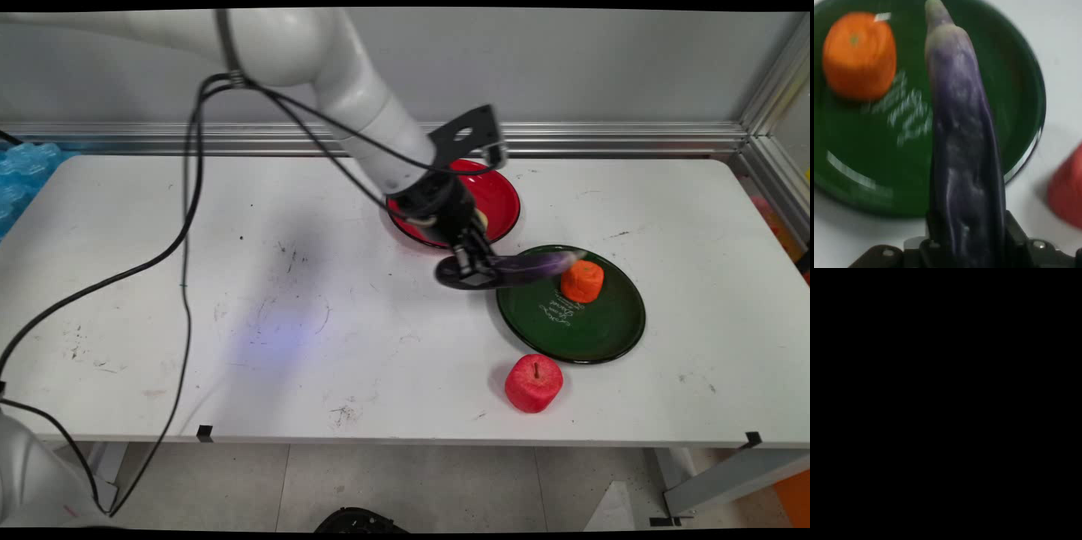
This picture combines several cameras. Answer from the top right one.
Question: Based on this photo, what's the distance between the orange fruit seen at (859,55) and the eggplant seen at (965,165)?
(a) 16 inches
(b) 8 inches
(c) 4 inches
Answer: b

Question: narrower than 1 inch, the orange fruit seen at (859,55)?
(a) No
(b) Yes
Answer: a

